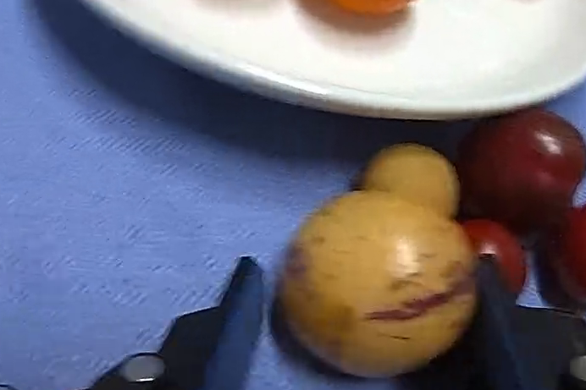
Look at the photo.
After turning the image a quarter turn counterclockwise, would the yellow striped fruit seen at column 376, row 285 sit above or below the dark red plum seen at column 523, row 167?
Options: above | below
below
Of the yellow striped fruit seen at column 376, row 285 and the dark red plum seen at column 523, row 167, how many sit further right in the photo than the dark red plum seen at column 523, row 167: one or none?
Options: one | none
none
If someone viewed this photo upside down, would the yellow striped fruit seen at column 376, row 285 look higher than the dark red plum seen at column 523, row 167 to them?
Options: yes | no
yes
